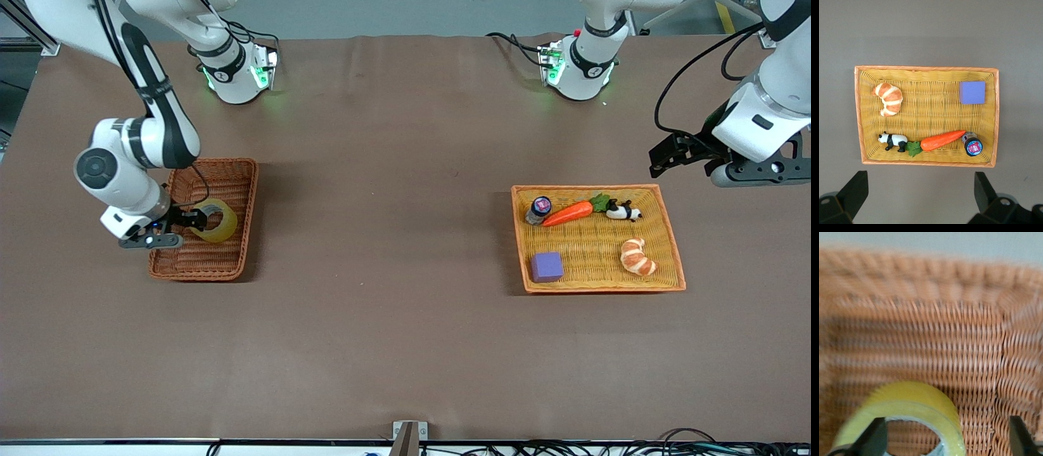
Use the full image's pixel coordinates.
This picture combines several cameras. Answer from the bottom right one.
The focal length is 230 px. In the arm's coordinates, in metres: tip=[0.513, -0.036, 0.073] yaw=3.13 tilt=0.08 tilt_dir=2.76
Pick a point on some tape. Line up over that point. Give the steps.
Tape: pixel (921, 409)
Going straight down, the gripper lands at: (946, 387)
Offset right in the picture ≈ -0.021 m
Offset up in the picture ≈ 0.002 m
Picture right, in the arm's axes = (cos(yaw), sin(yaw)) = (cos(3.13), sin(3.13)) = (-1.000, 0.012)
Picture up, in the arm's axes = (-sin(yaw), cos(yaw)) = (-0.012, -1.000)
Move = offset right × picture right + offset up × picture up = -0.021 × (-1.000, 0.012) + 0.002 × (-0.012, -1.000) = (0.021, -0.002) m
Target = tip + move = (0.513, -0.036) + (0.021, -0.002) = (0.534, -0.038) m
Length of the move = √(0.021² + (-0.002)²) = 0.021 m
Lined up already (within 0.02 m)? 0.021 ≥ 0.02, so no
